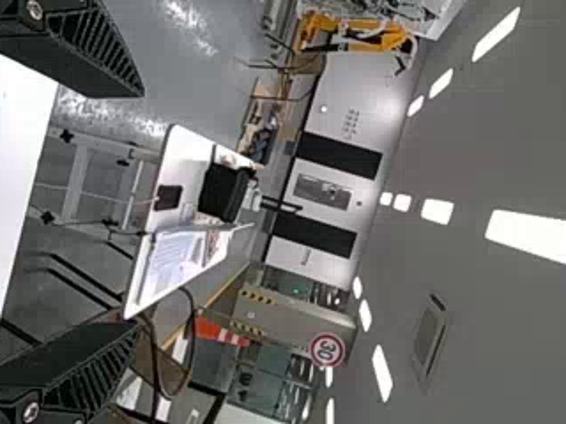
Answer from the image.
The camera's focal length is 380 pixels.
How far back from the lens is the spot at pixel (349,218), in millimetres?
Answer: About 9227 millimetres.
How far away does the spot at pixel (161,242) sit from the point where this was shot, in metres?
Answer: About 1.219 metres.
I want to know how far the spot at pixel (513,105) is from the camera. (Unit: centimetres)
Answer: About 370.7 centimetres.
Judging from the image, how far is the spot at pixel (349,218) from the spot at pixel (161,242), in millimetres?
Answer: About 8249 millimetres.
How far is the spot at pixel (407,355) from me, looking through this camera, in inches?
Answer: About 177.8 inches.
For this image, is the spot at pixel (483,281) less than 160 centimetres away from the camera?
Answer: No.
